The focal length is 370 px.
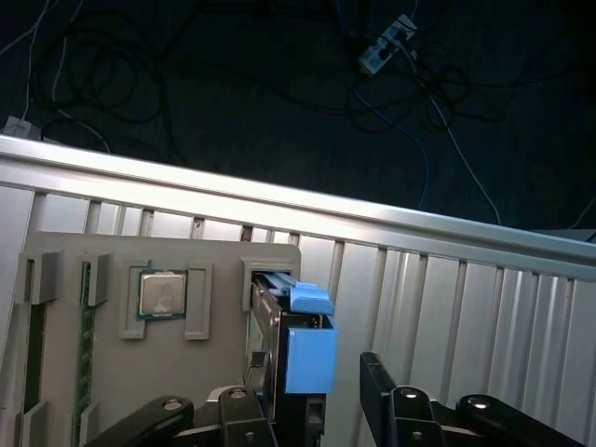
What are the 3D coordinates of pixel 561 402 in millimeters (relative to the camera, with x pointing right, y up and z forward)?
(259, -172, 358)

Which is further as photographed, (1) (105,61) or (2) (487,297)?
(1) (105,61)

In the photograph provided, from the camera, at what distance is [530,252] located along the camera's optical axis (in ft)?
1.156

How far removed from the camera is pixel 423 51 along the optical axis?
1245 millimetres

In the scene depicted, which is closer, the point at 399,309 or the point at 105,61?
the point at 399,309

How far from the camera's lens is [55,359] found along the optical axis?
0.884ft

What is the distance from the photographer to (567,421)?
14.13 inches

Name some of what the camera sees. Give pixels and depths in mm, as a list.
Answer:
- grey holder [140, 390]: 281 mm
- ribbed metal table [465, 316]: 341 mm
- processor chip [161, 292]: 280 mm
- disk [310, 358]: 151 mm

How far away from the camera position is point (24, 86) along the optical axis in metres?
1.044

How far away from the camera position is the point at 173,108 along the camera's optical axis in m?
1.109

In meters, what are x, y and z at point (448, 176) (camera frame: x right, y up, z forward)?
(0.518, 0.178, 1.261)

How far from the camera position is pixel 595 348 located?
1.200ft

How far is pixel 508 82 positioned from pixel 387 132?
19.77 inches

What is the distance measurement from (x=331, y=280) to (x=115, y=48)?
1117mm

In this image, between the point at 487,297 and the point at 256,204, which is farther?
the point at 487,297

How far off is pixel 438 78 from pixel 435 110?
11.0cm

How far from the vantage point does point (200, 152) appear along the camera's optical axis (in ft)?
3.678

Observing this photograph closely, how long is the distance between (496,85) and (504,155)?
9.93 inches
